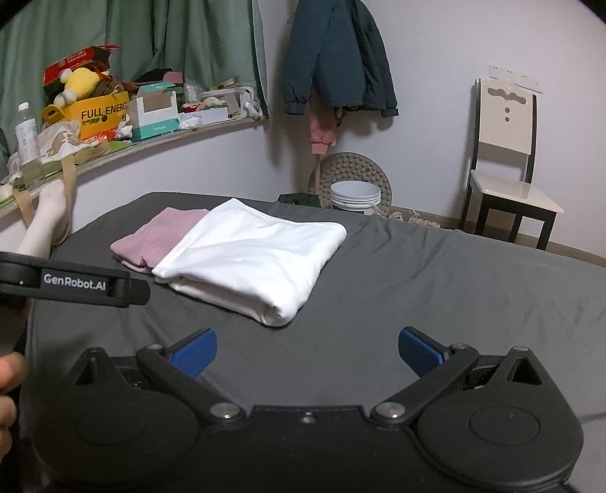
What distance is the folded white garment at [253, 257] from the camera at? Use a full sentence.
The folded white garment at [253, 257] is at a depth of 34.7cm.
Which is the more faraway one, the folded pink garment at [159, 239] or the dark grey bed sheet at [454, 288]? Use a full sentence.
Out of the folded pink garment at [159, 239] and the dark grey bed sheet at [454, 288], the one further from the camera is the folded pink garment.
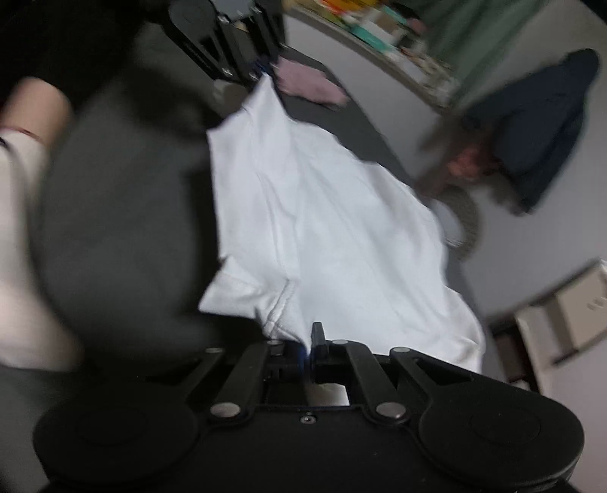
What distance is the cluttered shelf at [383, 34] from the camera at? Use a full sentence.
The cluttered shelf at [383, 34] is at a depth of 75.3cm.
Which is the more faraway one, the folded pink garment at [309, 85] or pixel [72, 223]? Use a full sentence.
Out of the folded pink garment at [309, 85] and pixel [72, 223], the one further from the camera is the folded pink garment at [309, 85].
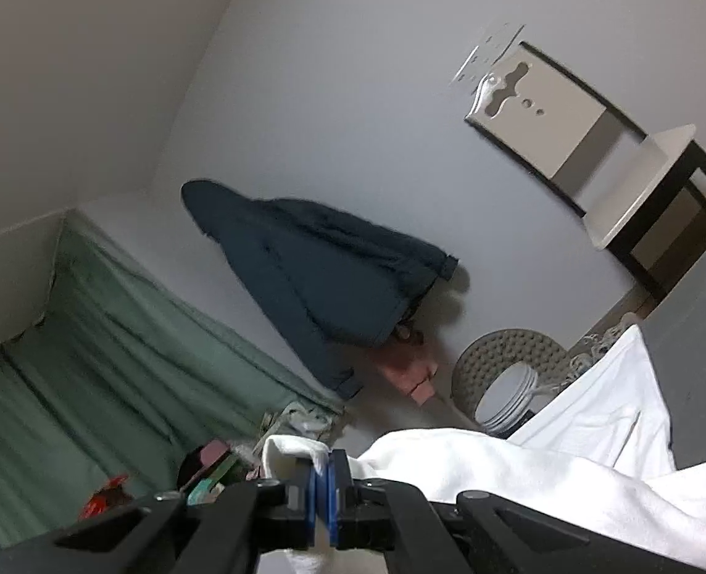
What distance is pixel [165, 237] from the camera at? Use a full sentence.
Pixel [165, 237] is at a depth of 178.3cm.
